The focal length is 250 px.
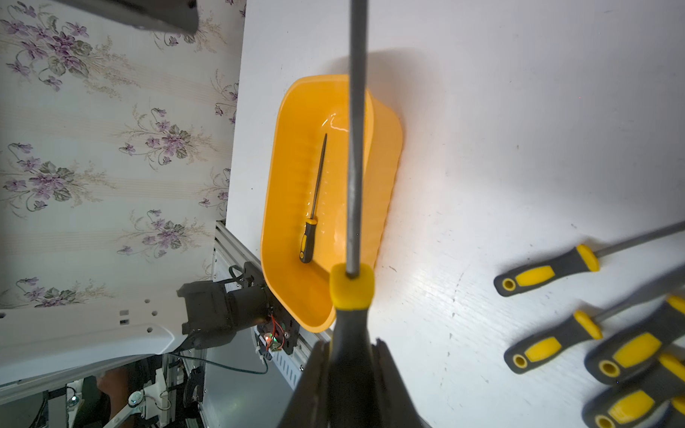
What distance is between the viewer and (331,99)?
0.311m

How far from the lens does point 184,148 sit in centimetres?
58.0

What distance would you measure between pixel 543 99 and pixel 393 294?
0.202m

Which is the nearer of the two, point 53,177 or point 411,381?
point 411,381

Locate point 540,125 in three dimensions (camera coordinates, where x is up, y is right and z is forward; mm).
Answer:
(59, 142, 180)

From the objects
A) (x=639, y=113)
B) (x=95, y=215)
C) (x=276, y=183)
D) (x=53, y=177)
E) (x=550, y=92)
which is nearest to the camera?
(x=639, y=113)

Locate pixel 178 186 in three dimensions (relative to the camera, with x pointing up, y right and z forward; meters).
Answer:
(0.059, -0.384, 0.592)

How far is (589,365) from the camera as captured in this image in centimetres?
15.6

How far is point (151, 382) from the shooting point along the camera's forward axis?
108.4 centimetres

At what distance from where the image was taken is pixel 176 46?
52.4 cm

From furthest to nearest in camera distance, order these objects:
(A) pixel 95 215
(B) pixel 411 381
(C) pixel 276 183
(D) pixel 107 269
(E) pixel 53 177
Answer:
(D) pixel 107 269 → (A) pixel 95 215 → (E) pixel 53 177 → (C) pixel 276 183 → (B) pixel 411 381

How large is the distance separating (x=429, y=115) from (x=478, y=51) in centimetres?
5.8

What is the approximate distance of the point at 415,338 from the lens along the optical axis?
253 millimetres

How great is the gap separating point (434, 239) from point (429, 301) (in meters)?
0.057

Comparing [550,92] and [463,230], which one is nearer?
[550,92]

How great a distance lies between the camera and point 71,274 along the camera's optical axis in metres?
0.511

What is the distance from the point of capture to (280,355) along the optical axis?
1.415ft

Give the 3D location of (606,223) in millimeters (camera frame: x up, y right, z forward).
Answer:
(-6, 165, 156)

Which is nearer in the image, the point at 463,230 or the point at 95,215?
the point at 463,230

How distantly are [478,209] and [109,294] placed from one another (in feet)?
2.419

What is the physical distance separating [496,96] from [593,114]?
61mm

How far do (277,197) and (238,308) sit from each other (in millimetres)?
189

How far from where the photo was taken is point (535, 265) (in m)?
0.173
